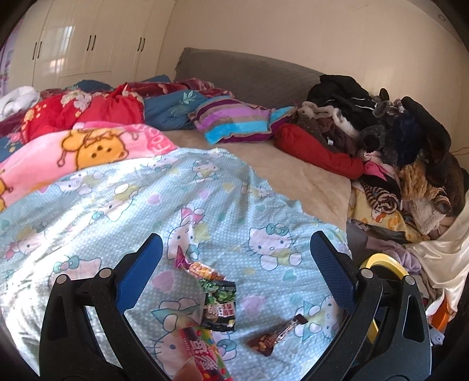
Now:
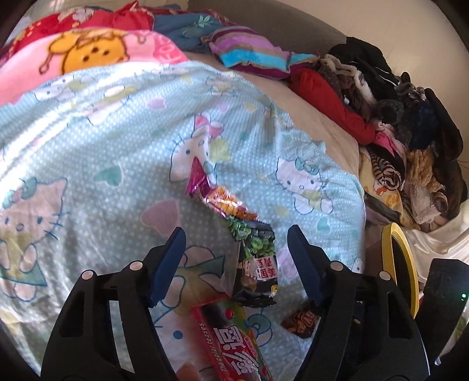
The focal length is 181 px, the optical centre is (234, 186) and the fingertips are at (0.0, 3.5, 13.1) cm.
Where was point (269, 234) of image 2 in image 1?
[232, 288]
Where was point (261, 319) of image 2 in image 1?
[228, 342]
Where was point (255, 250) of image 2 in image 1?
[221, 299]
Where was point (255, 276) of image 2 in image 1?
[216, 314]
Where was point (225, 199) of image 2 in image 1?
[201, 269]
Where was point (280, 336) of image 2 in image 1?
[243, 354]
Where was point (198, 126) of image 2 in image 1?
[185, 216]
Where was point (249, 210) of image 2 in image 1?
[220, 274]
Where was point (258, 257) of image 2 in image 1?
[222, 303]
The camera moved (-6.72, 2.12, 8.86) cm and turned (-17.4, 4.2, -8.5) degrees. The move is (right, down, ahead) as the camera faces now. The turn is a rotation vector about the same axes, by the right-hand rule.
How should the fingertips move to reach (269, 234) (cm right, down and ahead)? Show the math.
Match in image 1: (232, 288)
Lens distortion: too large to triangulate
Depth ≈ 15.8 cm
Right of the camera ≈ 3.2 cm
Down from the camera ≈ 4.3 cm
Offset = (right, down, depth) − fingertips = (3.2, 4.3, 15.8) − (0.0, 3.5, 13.1) = (3.2, 0.8, 2.7) cm
Would the fingertips close on that exact spot? no
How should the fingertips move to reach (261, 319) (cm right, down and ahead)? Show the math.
Match in image 1: (228, 342)
Lens distortion: too large to triangulate
Depth ≈ 11.9 cm
Right of the camera ≈ 2.2 cm
Down from the camera ≈ 11.0 cm
Offset = (right, down, depth) − fingertips = (2.2, 11.0, 11.9) − (0.0, 3.5, 13.1) = (2.2, 7.5, -1.2) cm
Would the fingertips close on that exact spot? no
